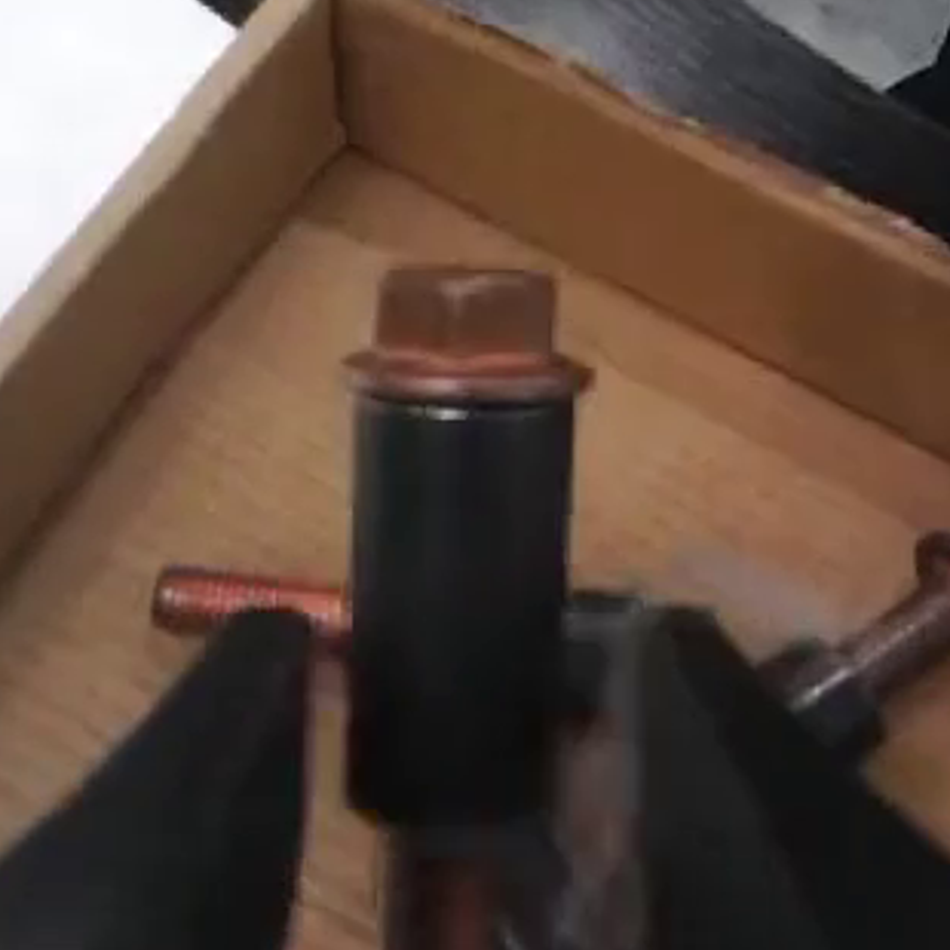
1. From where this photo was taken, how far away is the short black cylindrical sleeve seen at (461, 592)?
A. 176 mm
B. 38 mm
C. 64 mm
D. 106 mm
D
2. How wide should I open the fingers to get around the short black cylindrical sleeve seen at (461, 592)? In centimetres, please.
1.6 cm
